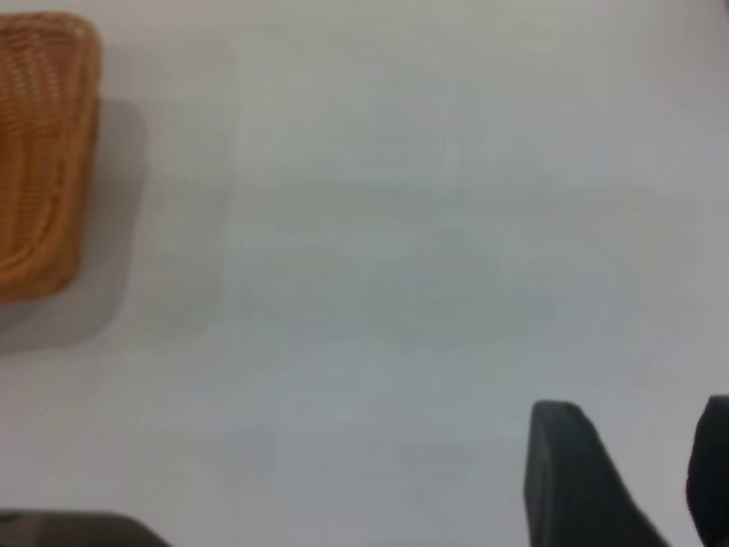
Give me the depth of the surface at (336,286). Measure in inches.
17.9 in
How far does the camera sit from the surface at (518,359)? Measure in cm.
43.1 cm
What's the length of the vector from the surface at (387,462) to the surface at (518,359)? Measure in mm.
104 mm
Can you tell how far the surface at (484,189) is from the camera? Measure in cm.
48.6 cm
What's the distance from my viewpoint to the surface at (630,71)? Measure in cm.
53.1 cm
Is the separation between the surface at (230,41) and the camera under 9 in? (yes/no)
no
